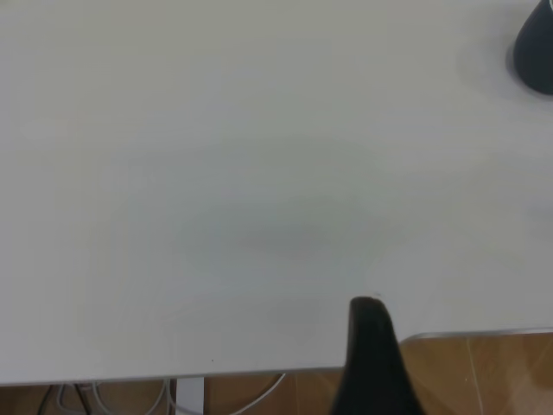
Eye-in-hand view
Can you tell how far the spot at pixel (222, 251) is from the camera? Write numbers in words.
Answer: nineteen inches
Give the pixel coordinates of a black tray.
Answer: can't see any black tray
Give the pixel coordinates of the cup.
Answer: (536, 52)
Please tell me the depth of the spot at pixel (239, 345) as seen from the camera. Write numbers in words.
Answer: eighteen inches
